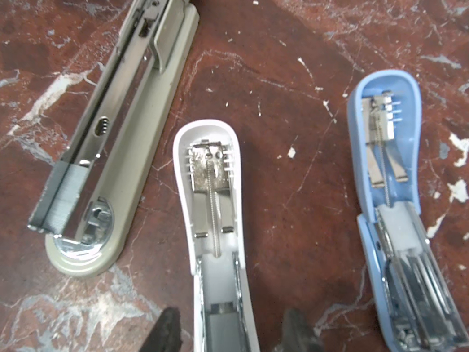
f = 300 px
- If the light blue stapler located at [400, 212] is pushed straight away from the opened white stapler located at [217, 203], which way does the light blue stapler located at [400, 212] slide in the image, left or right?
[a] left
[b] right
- [b]
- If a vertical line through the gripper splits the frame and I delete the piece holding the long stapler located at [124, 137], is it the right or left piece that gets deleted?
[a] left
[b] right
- [a]
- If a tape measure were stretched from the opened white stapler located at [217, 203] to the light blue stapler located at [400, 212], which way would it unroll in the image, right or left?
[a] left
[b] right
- [b]
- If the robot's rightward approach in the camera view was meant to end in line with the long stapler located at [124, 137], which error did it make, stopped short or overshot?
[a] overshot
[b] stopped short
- [a]
